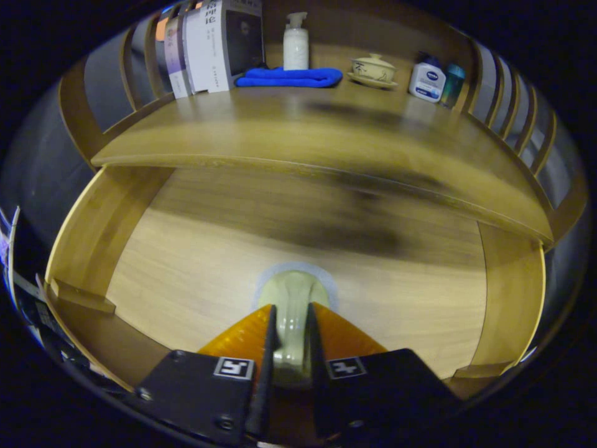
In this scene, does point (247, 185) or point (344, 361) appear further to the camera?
point (247, 185)

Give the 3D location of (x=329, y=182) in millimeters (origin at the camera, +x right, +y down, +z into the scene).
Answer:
(17, -26, 107)

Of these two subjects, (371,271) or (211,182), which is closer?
(371,271)

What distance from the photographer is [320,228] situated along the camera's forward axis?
218 millimetres

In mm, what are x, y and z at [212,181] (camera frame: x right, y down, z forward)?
(-118, -69, 259)

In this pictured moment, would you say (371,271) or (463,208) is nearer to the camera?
(463,208)

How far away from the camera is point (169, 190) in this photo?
0.25m

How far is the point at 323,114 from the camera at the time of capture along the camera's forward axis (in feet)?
0.49

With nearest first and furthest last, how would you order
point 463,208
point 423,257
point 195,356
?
point 195,356, point 463,208, point 423,257

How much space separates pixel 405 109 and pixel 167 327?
0.39 meters

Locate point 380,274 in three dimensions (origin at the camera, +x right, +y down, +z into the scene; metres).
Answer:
(0.082, 0.057, 0.187)

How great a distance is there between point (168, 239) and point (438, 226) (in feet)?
1.10

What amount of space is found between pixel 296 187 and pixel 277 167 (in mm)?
148

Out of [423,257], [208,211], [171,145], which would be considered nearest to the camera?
[171,145]

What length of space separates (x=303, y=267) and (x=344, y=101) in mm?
204

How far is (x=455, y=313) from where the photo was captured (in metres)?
0.15

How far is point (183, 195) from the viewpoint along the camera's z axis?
0.24 meters

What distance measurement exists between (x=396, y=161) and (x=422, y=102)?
0.849 feet

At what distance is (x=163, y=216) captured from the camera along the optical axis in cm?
22.3

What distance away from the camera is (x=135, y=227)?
21.3cm

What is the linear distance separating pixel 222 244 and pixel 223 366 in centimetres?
16.1

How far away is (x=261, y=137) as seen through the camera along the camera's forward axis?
0.12 m

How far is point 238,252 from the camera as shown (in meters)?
0.20
